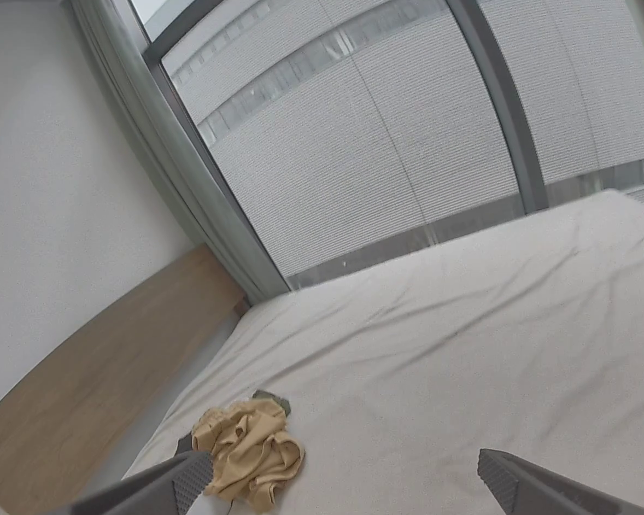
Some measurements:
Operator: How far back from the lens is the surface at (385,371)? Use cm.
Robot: 64.0 cm
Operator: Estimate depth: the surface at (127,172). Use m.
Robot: 1.391 m
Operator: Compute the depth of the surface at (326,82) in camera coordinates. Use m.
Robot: 1.256 m
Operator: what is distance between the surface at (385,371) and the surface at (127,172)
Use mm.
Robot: 1618 mm
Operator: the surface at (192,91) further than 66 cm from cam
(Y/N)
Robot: Y
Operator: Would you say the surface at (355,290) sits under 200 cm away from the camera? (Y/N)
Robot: Y
